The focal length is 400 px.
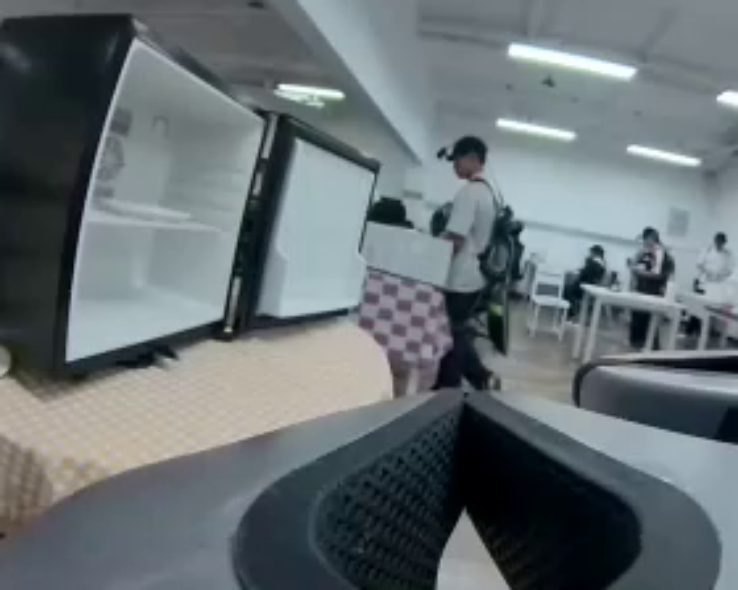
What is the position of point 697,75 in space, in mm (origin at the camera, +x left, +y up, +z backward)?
(-3722, 2388, -3113)

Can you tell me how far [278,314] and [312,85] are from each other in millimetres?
4975

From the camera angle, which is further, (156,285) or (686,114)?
(686,114)

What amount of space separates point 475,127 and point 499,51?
1421 mm

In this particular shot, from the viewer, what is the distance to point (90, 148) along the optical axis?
0.435m

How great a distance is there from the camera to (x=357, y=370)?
860mm

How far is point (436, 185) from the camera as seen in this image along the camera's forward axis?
17.552 feet

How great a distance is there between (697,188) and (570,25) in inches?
129.01

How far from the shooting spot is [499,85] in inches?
182.54

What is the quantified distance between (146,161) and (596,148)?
18.760 feet

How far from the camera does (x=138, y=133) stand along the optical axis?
0.725 m

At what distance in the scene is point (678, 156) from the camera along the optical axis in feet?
14.154

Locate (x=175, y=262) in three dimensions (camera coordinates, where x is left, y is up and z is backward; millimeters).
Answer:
(419, 58, -855)

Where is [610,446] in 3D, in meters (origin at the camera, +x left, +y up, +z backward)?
(-0.049, -0.035, -0.075)

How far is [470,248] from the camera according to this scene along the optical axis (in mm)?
2022

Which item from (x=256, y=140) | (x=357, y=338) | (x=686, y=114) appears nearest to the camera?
(x=256, y=140)

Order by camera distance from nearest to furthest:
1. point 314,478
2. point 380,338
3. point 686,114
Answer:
1. point 314,478
2. point 380,338
3. point 686,114

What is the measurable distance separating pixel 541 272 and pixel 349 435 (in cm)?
509.9

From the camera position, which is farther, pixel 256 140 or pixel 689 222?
pixel 689 222

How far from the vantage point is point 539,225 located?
16.507 feet

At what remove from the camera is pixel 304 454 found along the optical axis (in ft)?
0.277

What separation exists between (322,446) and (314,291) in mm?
929

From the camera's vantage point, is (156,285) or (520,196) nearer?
(156,285)
